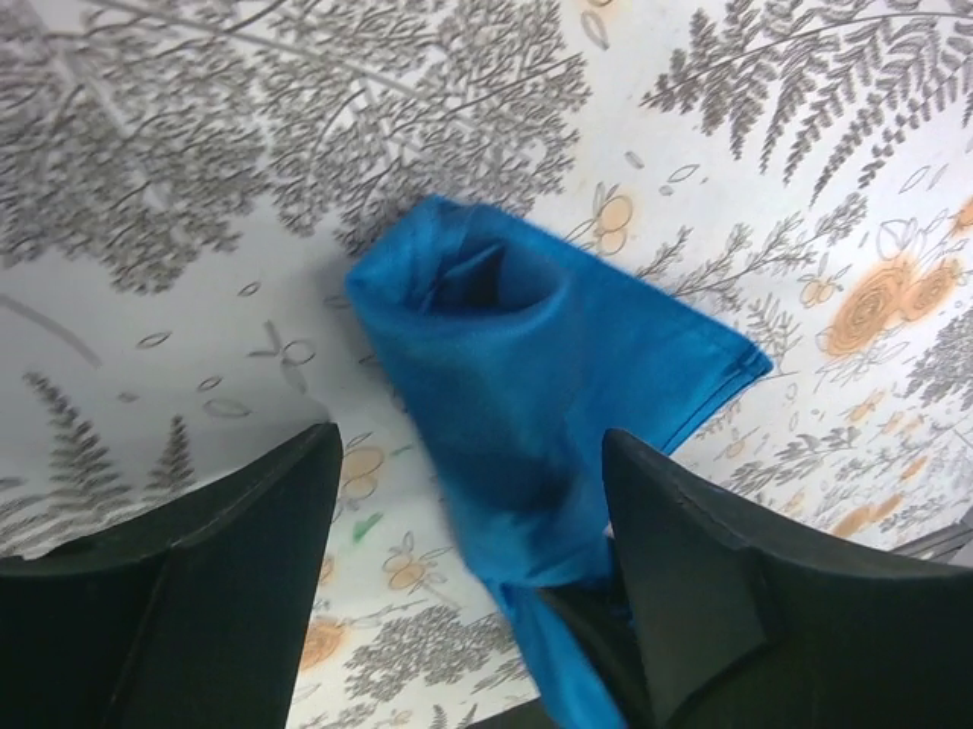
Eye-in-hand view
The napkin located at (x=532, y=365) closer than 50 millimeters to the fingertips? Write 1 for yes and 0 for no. 1
